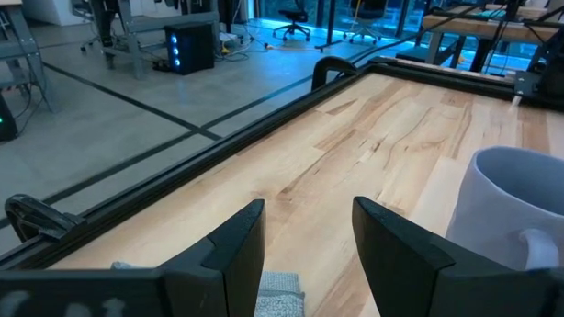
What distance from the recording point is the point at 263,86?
10.009 ft

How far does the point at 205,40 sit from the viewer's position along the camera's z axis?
3.267 metres

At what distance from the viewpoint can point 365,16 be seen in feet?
14.316

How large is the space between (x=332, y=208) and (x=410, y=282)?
0.256 m

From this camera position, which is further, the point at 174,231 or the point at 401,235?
the point at 174,231

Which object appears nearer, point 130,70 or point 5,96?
point 5,96

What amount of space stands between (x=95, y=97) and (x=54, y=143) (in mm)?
837

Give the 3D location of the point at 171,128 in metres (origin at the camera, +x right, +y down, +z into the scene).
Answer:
(-0.834, -0.227, 2.229)

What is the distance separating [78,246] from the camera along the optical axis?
261 millimetres

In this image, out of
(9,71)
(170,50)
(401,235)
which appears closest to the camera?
(401,235)

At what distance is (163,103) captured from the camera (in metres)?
2.632

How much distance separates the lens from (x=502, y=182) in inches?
9.61

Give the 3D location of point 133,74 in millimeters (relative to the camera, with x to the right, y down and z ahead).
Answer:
(-1647, -926, 3270)

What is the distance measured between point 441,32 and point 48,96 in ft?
9.708

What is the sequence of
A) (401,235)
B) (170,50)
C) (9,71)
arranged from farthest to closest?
(170,50), (9,71), (401,235)

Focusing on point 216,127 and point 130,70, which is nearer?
point 216,127

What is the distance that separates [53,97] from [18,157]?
981 mm

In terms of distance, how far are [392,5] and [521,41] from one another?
3394 mm

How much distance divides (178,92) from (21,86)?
4.539 ft

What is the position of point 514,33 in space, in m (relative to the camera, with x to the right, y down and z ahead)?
(1.214, -0.651, 1.543)

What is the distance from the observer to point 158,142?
6.731 ft

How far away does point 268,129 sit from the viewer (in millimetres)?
459

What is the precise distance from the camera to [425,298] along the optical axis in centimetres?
6.1
